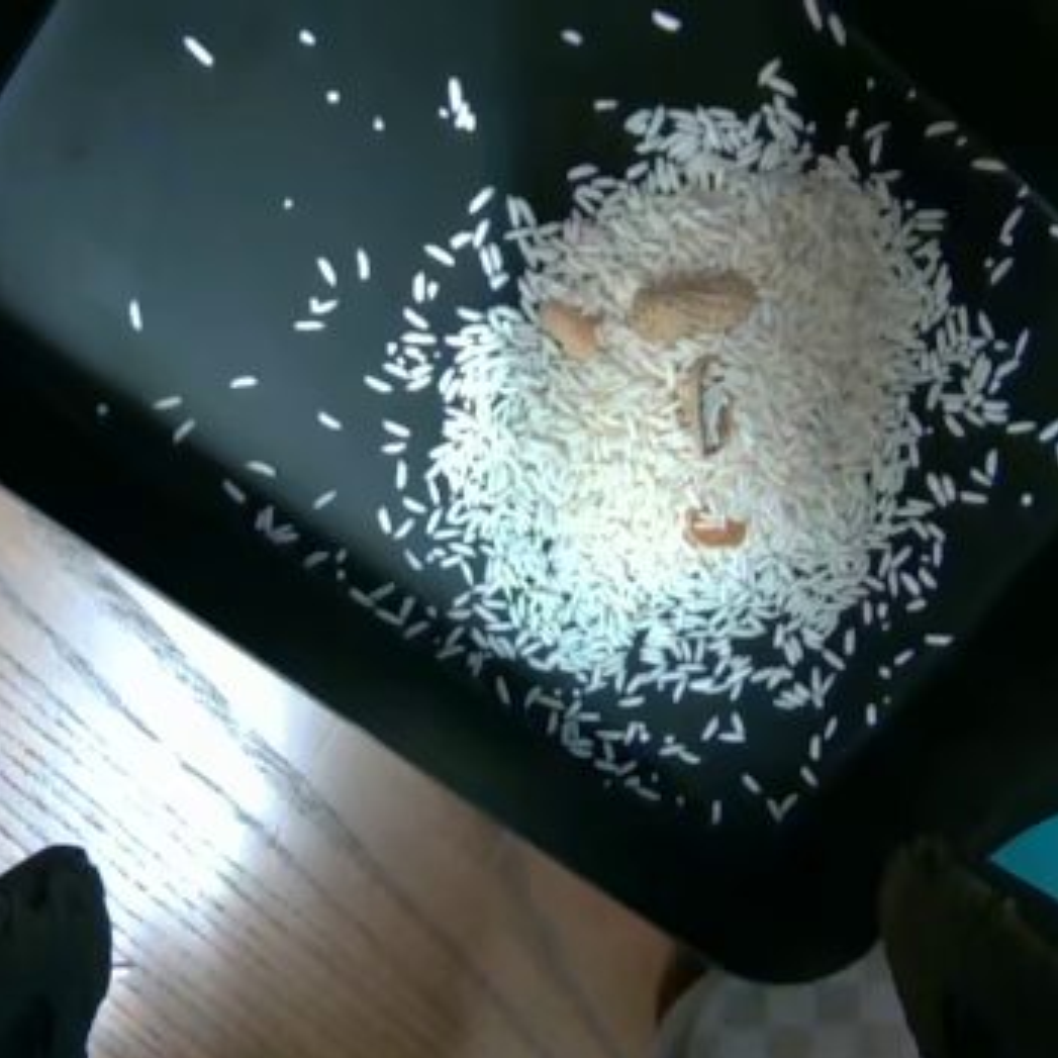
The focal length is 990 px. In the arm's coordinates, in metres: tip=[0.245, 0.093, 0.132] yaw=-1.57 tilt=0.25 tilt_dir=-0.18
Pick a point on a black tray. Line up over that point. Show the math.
Black tray: at (122, 183)
Spot straight below the gripper: (459, 563)
Error right in the picture ≈ -0.074 m
Error up in the picture ≈ 0.084 m
Picture right, in the arm's axes = (cos(yaw), sin(yaw)) = (cos(-1.57), sin(-1.57)) = (0.001, -1.000)
Picture up, in the arm's axes = (-sin(yaw), cos(yaw)) = (1.000, 0.001)
Move = error right × picture right + error up × picture up = -0.074 × (0.001, -1.000) + 0.084 × (1.000, 0.001) = (0.084, 0.074) m
Target = tip + move = (0.245, 0.093) + (0.084, 0.074) = (0.329, 0.167) m
Length of the move = √(0.084² + 0.074²) = 0.112 m
Lined up to begin with (within 0.02 m)? 0.112 ≥ 0.02, so no
